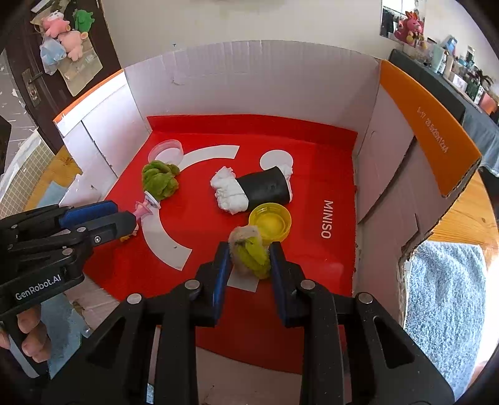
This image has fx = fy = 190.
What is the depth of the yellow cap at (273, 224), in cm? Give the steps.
Physical size ~ 3.2 cm
Edge pixels: (258, 205), (285, 238)
Size in pixels = sqrt((285 - 258)**2 + (238 - 205)**2) = 43 px
Distance from the camera = focal length * physical size / size in pixels = 190 * 3.2 / 43 = 14.1 cm
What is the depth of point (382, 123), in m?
0.113
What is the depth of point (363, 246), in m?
0.122
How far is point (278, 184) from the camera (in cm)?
14.7
